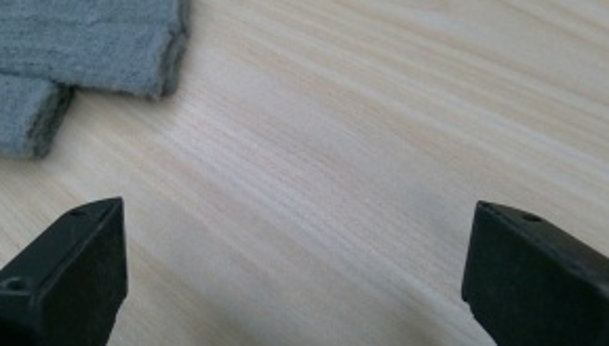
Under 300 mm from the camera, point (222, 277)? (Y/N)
Y.
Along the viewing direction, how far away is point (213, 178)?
~139 mm.
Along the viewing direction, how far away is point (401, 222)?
~134 mm.
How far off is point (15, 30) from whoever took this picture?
~144 mm.
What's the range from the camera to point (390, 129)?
~148 mm.
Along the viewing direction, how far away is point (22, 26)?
~145 mm.
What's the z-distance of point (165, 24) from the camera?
~153 mm.
